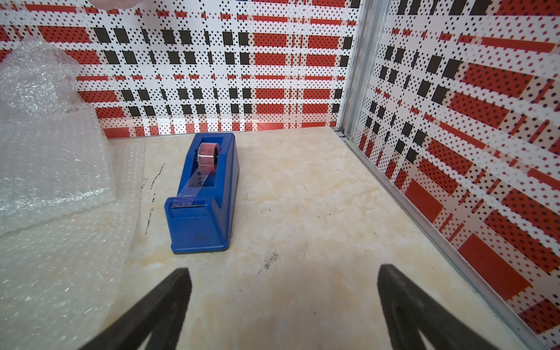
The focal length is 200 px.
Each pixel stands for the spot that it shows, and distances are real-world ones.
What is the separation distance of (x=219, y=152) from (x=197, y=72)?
0.26 metres

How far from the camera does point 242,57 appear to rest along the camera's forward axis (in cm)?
42.1

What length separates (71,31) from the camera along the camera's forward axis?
343mm

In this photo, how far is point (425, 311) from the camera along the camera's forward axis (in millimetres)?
67

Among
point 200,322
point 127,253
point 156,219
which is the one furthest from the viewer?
point 156,219

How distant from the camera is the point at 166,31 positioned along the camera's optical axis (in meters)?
0.37

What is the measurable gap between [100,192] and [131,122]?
23.2cm

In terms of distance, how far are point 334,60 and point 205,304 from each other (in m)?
0.49

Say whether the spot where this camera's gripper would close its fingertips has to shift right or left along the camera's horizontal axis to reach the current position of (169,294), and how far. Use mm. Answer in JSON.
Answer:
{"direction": "left", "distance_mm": 47}

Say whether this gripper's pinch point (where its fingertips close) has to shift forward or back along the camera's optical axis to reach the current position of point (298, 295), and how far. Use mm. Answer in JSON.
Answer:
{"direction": "forward", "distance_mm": 102}

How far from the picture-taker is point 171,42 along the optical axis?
1.254 ft

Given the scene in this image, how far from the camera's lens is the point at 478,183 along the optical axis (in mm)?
261

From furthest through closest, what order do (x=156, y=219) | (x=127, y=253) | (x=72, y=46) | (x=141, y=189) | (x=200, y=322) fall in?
(x=72, y=46) → (x=141, y=189) → (x=156, y=219) → (x=127, y=253) → (x=200, y=322)

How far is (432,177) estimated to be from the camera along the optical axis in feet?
1.05

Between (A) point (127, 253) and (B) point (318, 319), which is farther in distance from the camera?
(A) point (127, 253)

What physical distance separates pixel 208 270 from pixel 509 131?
374 mm

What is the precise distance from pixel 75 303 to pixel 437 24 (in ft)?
1.79

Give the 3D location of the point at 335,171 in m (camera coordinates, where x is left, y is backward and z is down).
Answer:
(-0.099, -0.364, -0.001)

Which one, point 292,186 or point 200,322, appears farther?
point 292,186

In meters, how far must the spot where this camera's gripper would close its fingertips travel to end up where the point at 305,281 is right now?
0.13

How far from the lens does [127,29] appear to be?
0.36 meters

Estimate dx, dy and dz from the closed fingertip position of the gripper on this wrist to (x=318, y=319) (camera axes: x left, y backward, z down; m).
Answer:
(-0.033, -0.087, 0.077)

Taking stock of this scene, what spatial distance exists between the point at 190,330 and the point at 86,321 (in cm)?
9.2

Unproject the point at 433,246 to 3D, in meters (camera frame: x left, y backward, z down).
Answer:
(-0.194, -0.251, 0.089)

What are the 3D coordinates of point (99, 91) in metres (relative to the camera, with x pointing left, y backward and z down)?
(0.379, -0.404, -0.156)

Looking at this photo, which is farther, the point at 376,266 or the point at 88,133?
the point at 88,133

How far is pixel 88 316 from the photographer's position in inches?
6.86
